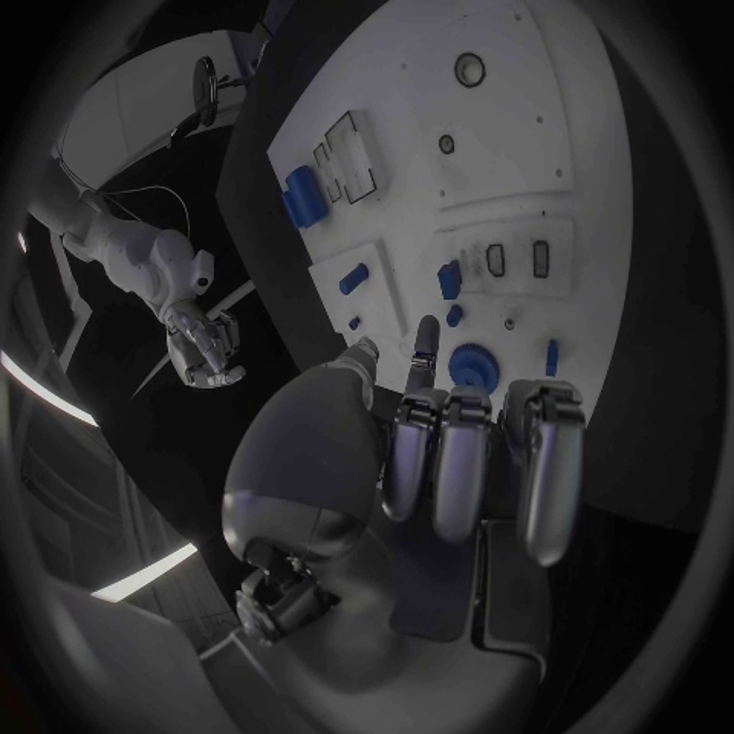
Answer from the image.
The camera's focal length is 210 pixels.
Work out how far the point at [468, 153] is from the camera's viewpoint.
approximately 108 millimetres

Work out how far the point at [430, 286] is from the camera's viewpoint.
approximately 204 millimetres

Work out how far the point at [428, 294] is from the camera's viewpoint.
approximately 211 millimetres

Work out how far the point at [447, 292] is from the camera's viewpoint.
approximately 162 millimetres

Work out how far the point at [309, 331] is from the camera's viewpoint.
approximately 449 millimetres

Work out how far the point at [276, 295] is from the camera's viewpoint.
approximately 465 millimetres

